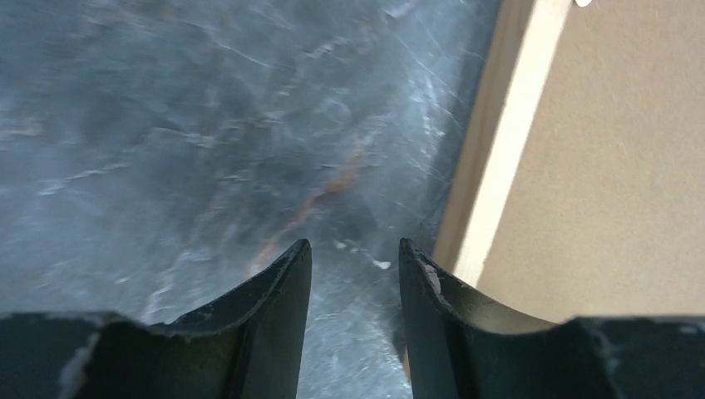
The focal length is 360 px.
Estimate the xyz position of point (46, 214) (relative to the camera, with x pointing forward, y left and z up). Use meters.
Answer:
(0.128, 0.113, -0.005)

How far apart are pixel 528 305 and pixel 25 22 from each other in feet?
0.782

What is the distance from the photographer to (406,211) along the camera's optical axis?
16.3 centimetres

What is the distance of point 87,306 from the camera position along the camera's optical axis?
0.476 ft

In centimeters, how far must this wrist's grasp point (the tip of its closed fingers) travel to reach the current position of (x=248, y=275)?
4.9

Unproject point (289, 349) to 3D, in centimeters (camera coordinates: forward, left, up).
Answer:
(9.4, 1.8, -3.9)

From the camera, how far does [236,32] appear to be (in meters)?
0.120

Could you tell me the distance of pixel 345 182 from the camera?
0.151 metres

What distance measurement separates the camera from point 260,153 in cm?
13.8

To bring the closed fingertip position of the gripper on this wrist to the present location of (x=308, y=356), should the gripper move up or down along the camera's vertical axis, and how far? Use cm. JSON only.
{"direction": "down", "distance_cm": 6.1}

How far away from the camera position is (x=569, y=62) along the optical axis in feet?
0.468

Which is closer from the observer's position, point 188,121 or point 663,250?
point 188,121

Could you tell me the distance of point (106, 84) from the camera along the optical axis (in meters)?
0.117

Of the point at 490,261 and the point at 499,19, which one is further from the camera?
the point at 490,261

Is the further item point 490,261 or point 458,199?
point 490,261

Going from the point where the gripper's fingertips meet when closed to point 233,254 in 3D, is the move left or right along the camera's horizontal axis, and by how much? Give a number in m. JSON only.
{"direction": "left", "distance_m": 0.051}

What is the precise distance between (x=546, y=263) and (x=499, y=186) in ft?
0.216

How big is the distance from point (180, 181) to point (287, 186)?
0.130ft

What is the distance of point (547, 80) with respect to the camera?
149 millimetres

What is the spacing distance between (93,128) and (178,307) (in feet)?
0.261

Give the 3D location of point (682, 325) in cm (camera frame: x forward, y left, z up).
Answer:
(3.3, -3.0, -1.1)

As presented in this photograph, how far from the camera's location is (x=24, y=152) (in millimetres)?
119

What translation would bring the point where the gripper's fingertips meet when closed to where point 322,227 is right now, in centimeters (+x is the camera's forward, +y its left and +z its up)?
(0.7, 1.3, 0.7)

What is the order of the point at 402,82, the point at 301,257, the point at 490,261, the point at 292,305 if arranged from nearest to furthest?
the point at 292,305, the point at 301,257, the point at 402,82, the point at 490,261

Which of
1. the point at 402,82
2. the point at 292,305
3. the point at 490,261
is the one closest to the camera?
the point at 292,305

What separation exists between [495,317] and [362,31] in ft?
0.347

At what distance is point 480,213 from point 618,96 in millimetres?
79
